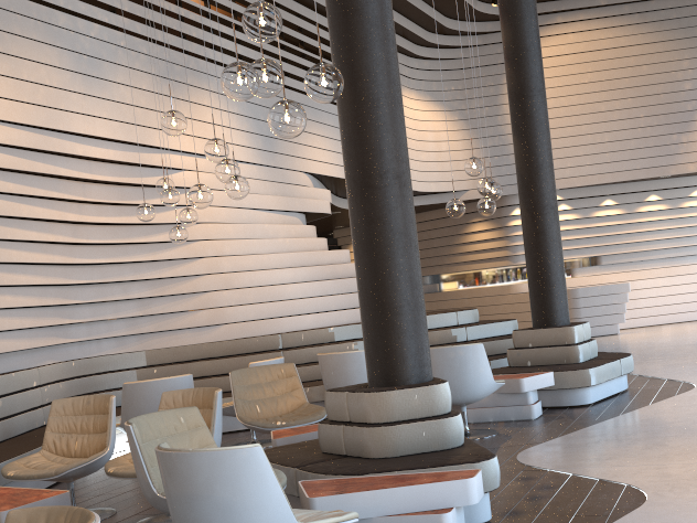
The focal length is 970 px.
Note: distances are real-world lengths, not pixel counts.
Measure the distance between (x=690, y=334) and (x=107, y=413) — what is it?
11.2m

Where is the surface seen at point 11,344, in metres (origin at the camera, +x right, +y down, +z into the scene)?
(-2.79, 0.70, 8.23)

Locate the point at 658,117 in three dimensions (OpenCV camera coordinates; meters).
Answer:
(5.45, -2.53, 16.95)

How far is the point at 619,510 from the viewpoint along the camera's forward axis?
4.85m

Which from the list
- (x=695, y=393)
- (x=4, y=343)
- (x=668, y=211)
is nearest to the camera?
(x=4, y=343)

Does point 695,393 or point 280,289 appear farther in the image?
point 280,289

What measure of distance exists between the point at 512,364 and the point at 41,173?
4665mm

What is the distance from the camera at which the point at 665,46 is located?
17.0 meters

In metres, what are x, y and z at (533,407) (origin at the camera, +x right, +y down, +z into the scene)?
(1.59, 1.26, 8.25)

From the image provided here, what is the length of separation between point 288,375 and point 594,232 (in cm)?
1155

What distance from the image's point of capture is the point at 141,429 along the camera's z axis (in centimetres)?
482

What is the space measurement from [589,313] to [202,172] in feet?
29.9

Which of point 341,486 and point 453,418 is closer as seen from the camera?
point 341,486

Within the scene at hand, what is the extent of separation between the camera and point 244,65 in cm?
425

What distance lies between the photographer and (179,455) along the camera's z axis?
3.50m

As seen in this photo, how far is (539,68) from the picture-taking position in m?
9.57

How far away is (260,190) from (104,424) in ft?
17.9

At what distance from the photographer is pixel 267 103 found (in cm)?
1196

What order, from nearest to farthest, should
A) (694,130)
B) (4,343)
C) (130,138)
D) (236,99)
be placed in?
(236,99) → (4,343) → (130,138) → (694,130)

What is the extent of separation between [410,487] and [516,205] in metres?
13.9

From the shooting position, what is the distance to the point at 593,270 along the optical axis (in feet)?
60.0

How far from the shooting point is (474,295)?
1901 cm
